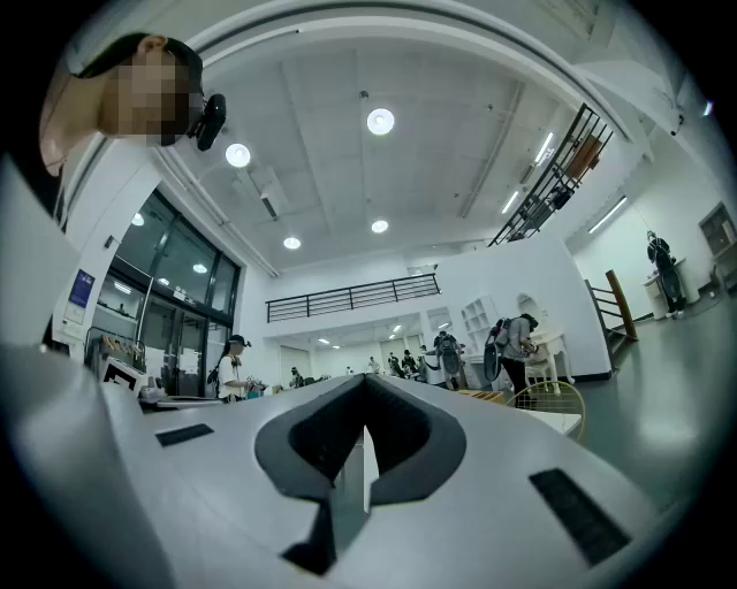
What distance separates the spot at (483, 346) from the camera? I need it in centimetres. Roughly 341.7 cm from the viewpoint.
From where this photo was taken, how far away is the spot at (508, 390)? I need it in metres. Looks like 2.338 m.
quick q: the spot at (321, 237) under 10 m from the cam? yes
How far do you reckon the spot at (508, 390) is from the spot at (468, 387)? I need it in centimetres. approx 108.2 cm
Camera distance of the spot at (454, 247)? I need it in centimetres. The camera is 738.8 cm from the spot at (454, 247).
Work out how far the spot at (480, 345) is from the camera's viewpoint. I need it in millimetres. The camera is 3506 mm from the spot at (480, 345).
